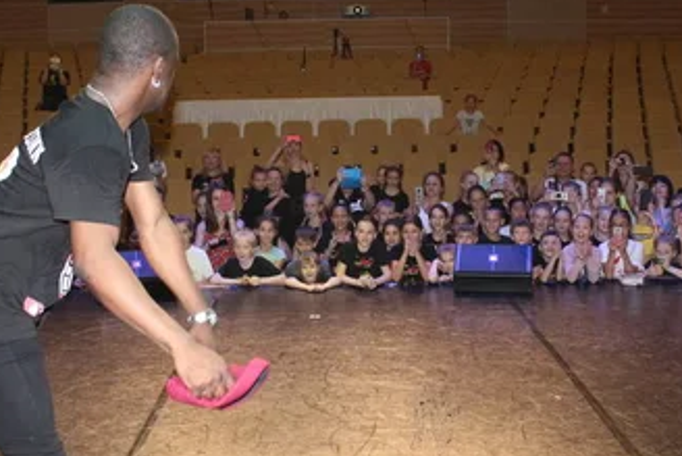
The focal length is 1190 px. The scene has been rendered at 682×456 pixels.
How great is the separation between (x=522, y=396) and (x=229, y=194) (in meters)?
4.76

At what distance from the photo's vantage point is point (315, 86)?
1507 cm

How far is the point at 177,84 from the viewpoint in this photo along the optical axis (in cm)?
1549

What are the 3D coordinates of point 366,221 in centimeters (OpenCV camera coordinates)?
(19, -5, 874)

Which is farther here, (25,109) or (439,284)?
(25,109)

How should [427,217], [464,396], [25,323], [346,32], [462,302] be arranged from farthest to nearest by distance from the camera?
[346,32] → [427,217] → [462,302] → [464,396] → [25,323]

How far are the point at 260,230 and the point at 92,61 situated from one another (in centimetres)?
862

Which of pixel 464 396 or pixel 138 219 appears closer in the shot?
pixel 138 219

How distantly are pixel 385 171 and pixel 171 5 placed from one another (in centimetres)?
1097

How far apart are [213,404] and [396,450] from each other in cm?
208

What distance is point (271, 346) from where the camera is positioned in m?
6.70

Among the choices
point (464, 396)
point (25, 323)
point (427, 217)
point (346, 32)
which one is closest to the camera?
point (25, 323)

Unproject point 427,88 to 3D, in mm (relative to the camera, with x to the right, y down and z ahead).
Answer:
(1072, -1732, 14852)

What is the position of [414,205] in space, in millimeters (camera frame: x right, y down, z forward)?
(657, -203, 10624)

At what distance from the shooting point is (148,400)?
216 inches

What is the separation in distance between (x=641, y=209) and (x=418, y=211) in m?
1.87

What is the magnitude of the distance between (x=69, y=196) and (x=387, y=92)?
12083 millimetres

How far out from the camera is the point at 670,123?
1305 centimetres

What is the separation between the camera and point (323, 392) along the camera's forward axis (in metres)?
5.58

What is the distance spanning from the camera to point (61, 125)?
2773mm

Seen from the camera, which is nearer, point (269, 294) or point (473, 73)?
point (269, 294)

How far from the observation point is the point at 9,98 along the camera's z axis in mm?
14505

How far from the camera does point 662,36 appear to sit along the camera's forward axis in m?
20.7
